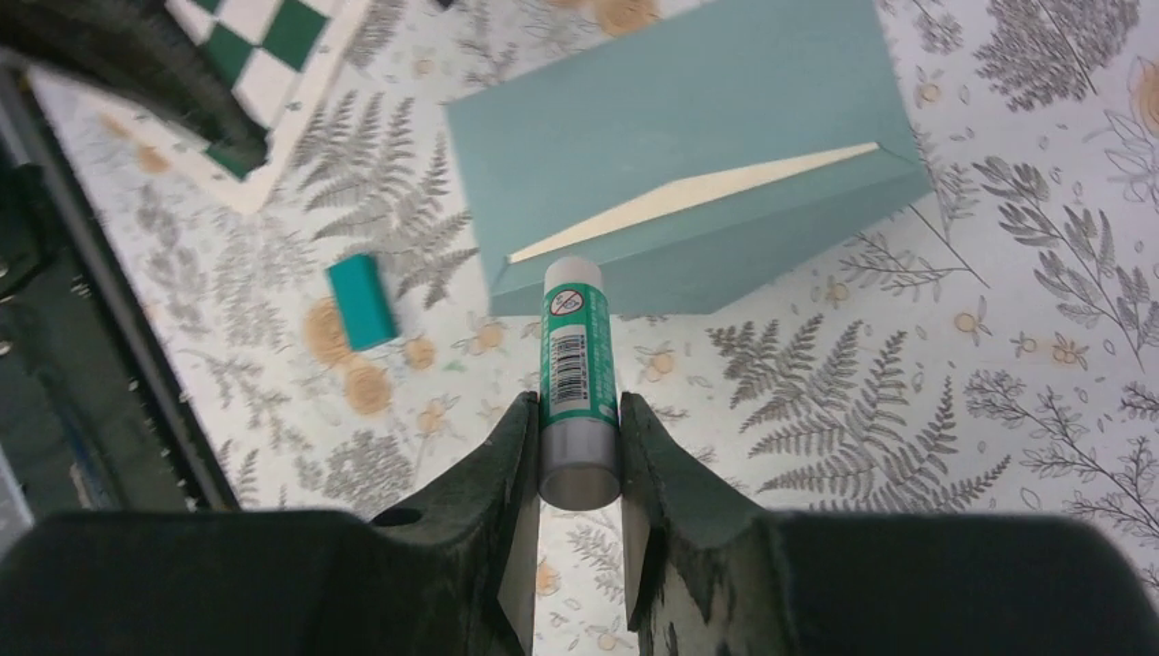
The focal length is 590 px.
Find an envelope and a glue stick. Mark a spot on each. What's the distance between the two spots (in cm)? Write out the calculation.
Envelope: pixel (689, 156), depth ~ 29.6 cm
Glue stick: pixel (577, 375), depth ~ 14.0 cm
Gap across the image ~ 11.3 cm
Depth gap = 29.6 - 14.0 = 15.6 cm
Distance = sqrt(gap across the image**2 + depth gap**2) = sqrt(11.3**2 + 15.6**2) = 19.3 cm
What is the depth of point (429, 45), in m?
0.33
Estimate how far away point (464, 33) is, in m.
0.32
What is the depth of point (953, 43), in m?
0.27
